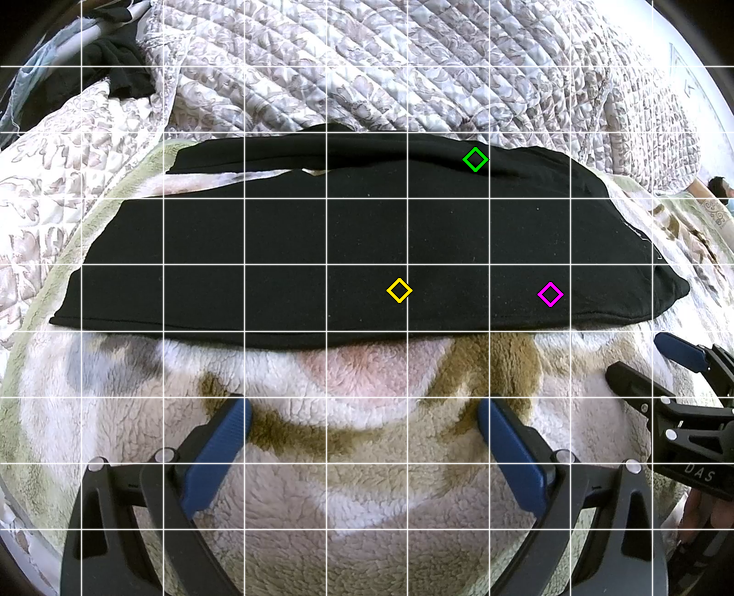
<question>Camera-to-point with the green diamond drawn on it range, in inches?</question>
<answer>9.5 inches.</answer>
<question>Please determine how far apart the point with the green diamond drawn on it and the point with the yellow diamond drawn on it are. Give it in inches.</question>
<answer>8.0 inches.</answer>
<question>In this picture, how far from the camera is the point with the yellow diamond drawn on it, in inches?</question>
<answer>5.4 inches.</answer>
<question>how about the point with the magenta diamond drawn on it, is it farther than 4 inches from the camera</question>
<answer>Yes.</answer>
